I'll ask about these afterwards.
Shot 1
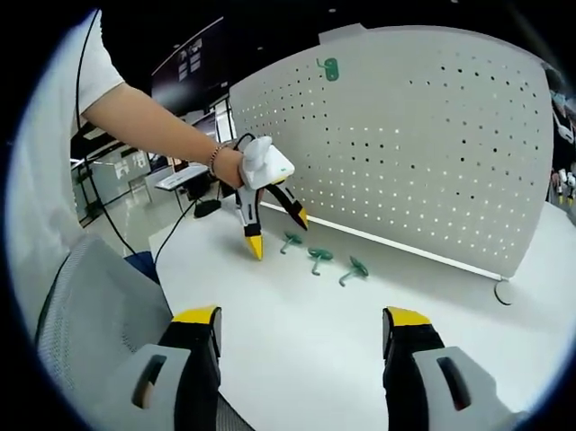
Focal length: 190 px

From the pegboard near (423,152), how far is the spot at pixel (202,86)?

78.1 centimeters.

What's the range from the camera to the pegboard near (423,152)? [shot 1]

22.0 centimeters.

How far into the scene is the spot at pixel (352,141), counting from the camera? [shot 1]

29.3 centimeters.

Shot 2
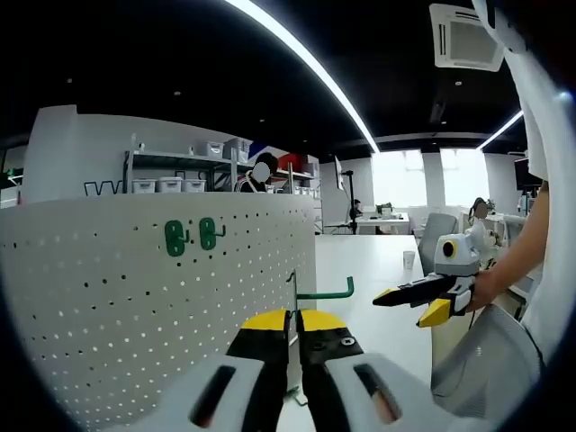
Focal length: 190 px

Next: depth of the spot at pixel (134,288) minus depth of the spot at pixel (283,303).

-24.3 centimeters.

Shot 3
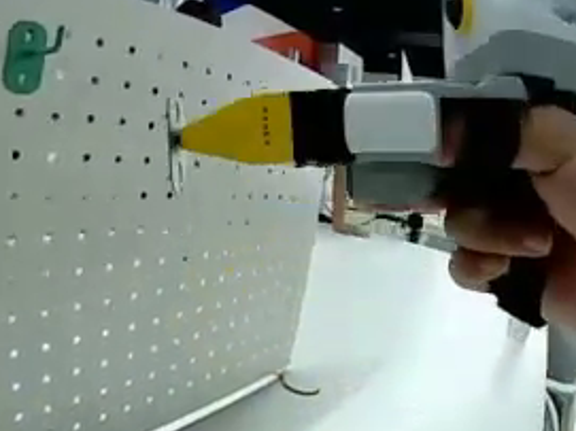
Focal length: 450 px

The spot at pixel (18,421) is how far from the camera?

24.6 centimeters.

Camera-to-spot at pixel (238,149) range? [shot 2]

264.2 centimeters.

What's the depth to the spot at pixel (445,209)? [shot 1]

22.8 centimeters.

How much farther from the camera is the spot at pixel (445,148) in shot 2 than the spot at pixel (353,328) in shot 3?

318.7 centimeters.

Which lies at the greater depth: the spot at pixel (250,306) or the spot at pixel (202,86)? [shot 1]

The spot at pixel (202,86).

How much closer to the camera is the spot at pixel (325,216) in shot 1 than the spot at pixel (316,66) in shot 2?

113.9 centimeters.

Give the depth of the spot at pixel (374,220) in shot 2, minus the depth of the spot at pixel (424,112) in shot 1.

316.2 centimeters.

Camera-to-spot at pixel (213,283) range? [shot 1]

29.3 centimeters.

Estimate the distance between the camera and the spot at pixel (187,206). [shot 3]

35.5 centimeters.

